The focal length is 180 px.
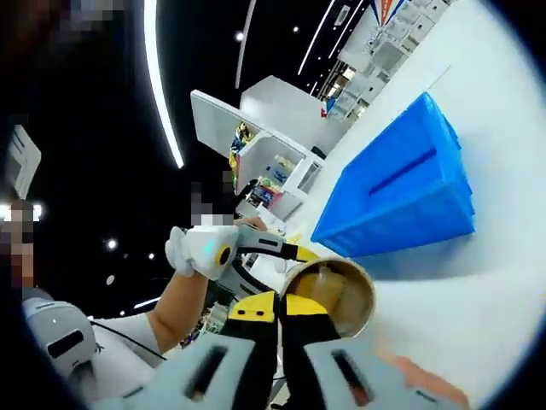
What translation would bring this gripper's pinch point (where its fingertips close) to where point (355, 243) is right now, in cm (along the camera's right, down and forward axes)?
(8.2, -0.7, 8.5)

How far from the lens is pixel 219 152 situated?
6.036 ft

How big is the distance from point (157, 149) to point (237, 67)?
190.7 cm

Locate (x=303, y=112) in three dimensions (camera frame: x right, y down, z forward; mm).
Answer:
(357, -1600, 2771)

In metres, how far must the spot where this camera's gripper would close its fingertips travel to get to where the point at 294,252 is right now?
0.12

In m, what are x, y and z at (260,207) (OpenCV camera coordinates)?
(-0.146, 0.008, 1.206)

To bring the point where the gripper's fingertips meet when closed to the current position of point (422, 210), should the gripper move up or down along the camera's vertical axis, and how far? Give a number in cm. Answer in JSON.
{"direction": "up", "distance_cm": 5.2}

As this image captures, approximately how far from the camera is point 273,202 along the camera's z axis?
1.27m

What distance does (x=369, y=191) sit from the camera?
323mm

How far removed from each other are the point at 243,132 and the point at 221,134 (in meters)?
0.42

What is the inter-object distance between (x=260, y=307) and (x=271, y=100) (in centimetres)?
328.9

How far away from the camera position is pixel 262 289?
0.23m

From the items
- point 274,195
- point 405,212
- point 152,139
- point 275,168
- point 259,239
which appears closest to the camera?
point 405,212

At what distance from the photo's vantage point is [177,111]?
2.13 metres

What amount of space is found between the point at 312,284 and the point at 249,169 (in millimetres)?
1443

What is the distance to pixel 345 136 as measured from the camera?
3.582ft

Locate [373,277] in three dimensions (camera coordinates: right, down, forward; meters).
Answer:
(0.113, 0.089, 0.192)

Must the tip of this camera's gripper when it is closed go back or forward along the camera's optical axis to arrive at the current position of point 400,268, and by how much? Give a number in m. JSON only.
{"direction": "forward", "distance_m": 0.029}

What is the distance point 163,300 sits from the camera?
0.25 metres

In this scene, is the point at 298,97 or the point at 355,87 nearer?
the point at 355,87

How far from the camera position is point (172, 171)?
113.20 inches

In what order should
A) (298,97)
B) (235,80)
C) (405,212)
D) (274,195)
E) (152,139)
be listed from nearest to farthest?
(405,212) → (274,195) → (152,139) → (235,80) → (298,97)

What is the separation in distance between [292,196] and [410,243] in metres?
1.01

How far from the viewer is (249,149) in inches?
46.53

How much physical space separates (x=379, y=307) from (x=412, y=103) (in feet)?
0.83

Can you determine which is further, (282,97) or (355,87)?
(282,97)

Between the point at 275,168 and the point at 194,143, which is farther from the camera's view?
the point at 194,143
